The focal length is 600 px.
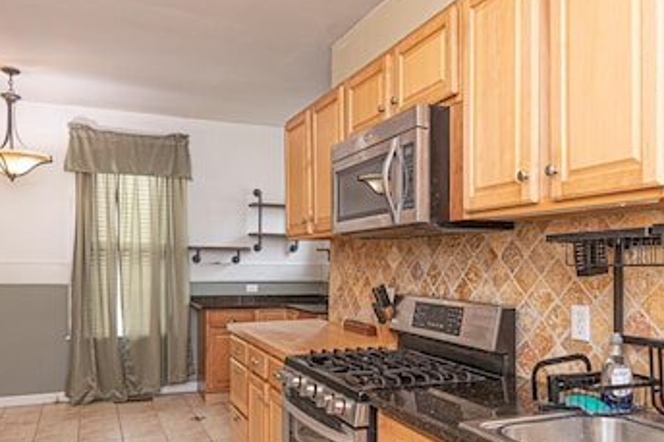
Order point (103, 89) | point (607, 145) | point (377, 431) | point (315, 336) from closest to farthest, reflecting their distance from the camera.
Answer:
point (607, 145), point (377, 431), point (315, 336), point (103, 89)

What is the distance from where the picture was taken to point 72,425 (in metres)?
4.41

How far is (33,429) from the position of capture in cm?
431

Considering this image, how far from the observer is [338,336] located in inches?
126

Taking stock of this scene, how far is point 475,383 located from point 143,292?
3925 millimetres

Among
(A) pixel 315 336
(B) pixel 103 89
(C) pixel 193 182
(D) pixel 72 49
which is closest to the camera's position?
(A) pixel 315 336

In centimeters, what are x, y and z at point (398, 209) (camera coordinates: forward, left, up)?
(220, -24, 4)

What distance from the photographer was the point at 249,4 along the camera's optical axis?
3.21 m

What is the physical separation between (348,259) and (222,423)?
1.84 m

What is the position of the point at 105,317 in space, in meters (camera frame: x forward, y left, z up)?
(5.12, 1.96, -0.84)

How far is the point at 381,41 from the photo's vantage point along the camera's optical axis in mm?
3197

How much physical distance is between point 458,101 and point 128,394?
427 centimetres

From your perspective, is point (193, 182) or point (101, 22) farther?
point (193, 182)

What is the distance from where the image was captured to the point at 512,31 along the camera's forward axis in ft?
5.72

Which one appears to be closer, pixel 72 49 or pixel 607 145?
pixel 607 145

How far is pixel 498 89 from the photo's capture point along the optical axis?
1.80m

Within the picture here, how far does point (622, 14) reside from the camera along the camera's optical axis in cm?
138

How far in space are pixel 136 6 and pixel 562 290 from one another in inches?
102

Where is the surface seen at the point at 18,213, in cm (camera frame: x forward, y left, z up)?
(509, 267, 6)

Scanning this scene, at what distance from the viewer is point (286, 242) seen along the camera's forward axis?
20.0 ft

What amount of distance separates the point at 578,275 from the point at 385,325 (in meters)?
1.27

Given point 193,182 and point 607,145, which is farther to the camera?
point 193,182

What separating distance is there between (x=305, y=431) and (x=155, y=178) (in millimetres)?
3667
